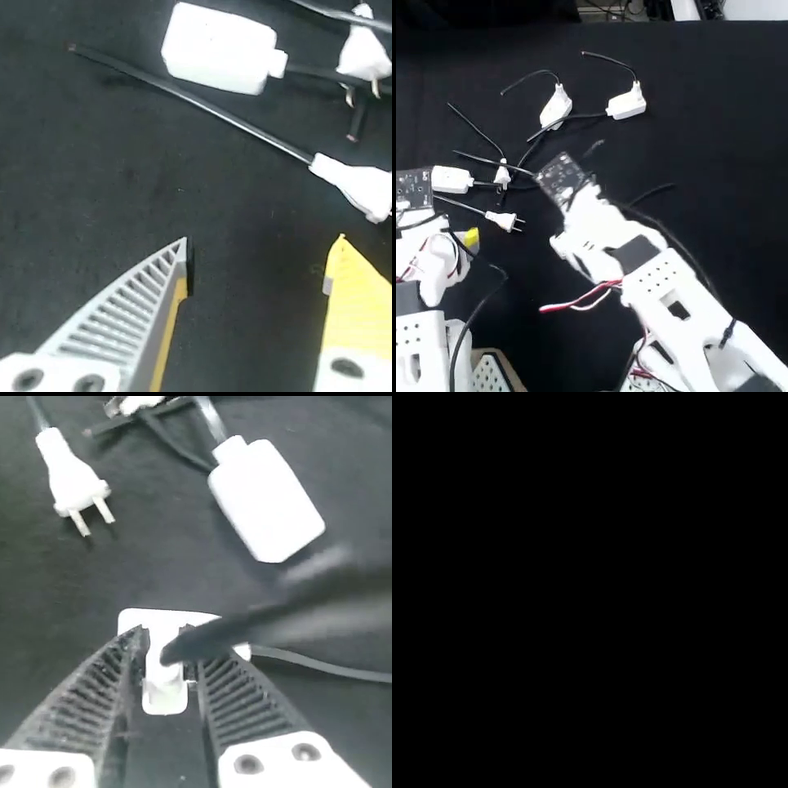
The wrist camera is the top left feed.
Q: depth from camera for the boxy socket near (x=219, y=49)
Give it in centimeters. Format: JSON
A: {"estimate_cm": 17.1}
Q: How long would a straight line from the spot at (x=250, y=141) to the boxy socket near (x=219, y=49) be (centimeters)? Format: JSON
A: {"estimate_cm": 4.5}
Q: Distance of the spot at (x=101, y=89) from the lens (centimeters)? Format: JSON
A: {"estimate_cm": 19.3}
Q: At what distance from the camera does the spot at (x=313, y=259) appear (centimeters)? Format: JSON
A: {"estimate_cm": 17.4}
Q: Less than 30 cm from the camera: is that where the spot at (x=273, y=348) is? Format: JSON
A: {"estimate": true}
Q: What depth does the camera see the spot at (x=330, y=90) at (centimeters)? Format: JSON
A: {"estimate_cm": 18.5}
